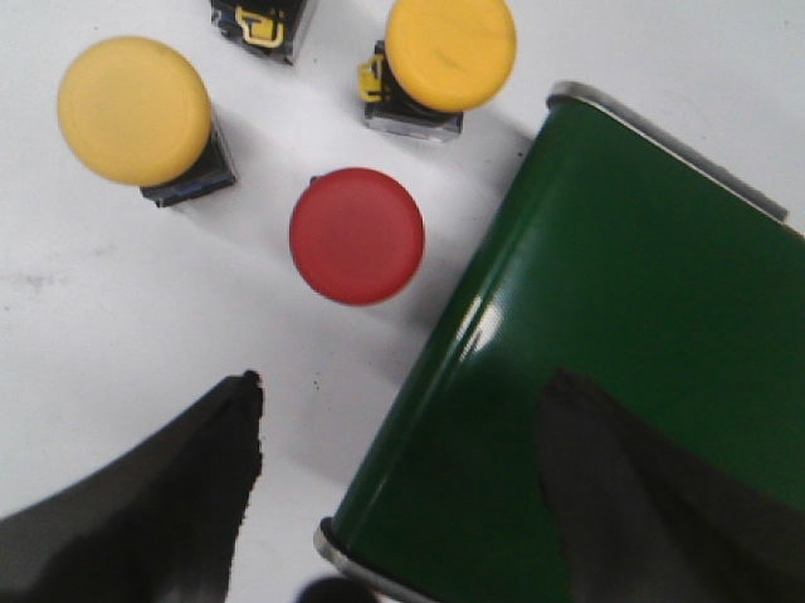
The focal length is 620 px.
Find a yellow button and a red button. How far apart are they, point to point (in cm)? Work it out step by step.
Yellow button: pixel (135, 112), depth ≈ 16.2 cm
Red button: pixel (356, 222), depth ≈ 17.1 cm
Gap in the image plane ≈ 6.4 cm
Depth gap = 17.1 − 16.2 = 0.9 cm
Distance = √(gap in the image plane² + depth gap²) = √(6.4² + 0.9²) = 6.5 cm
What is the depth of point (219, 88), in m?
0.238
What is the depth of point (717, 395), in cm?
19.5
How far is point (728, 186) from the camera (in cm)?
19.3
